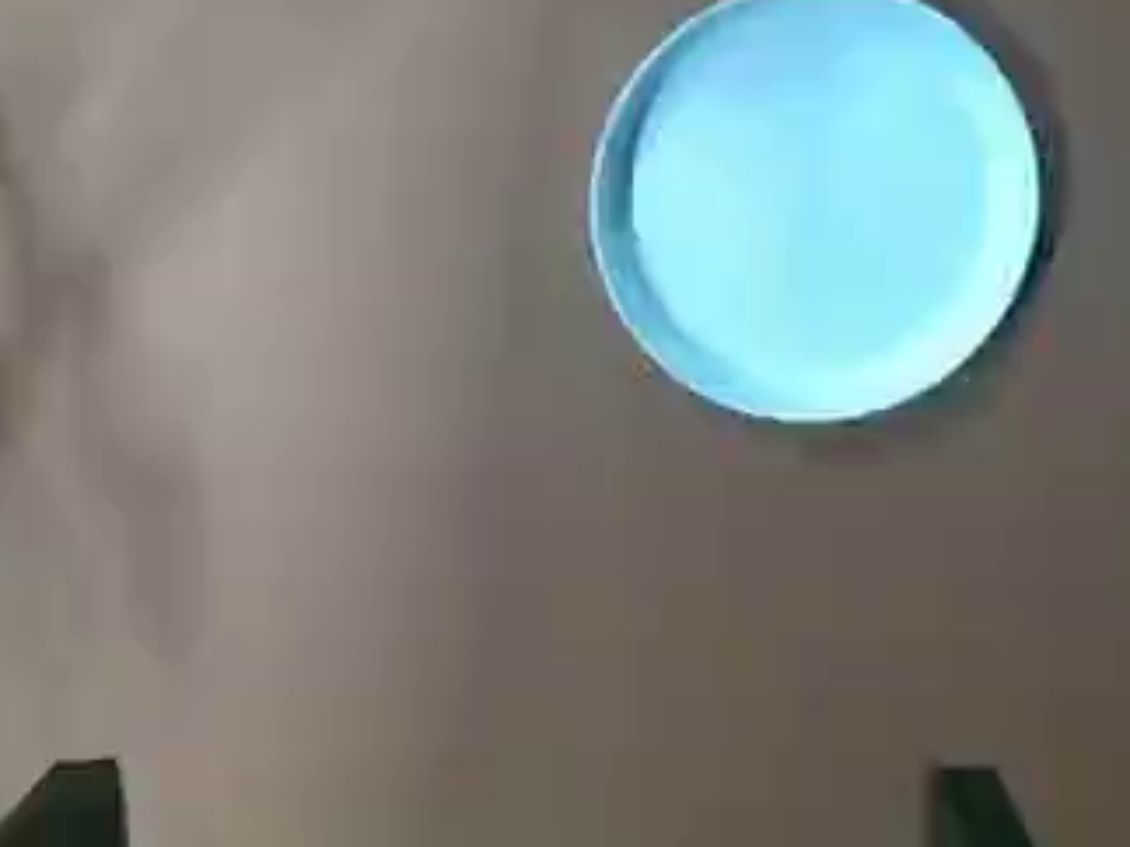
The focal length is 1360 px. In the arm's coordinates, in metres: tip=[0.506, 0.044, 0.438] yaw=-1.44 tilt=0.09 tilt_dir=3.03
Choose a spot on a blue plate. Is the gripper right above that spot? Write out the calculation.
Blue plate: at (820, 159)
Spot straight below the gripper: (615, 224)
Gap right in the image ≈ 0.086 m
Gap up in the image ≈ 0.027 m
Image right, in the arm's axes = (cos(yaw), sin(yaw)) = (cos(-1.44), sin(-1.44)) = (0.130, -0.991)
Image up, in the arm's axes = (-sin(yaw), cos(yaw)) = (0.991, 0.130)
Move = gap right · image right + gap up · image up = 0.086 · (0.130, -0.991) + 0.027 · (0.991, 0.130) = (0.038, -0.082) m
Target = tip + move = (0.506, 0.044) + (0.038, -0.082) = (0.544, -0.038) m
Distance to move = √(0.038² + (-0.082)²) = 0.090 m
Lined up (within 0.02 m)? 0.090 ≥ 0.02, so no
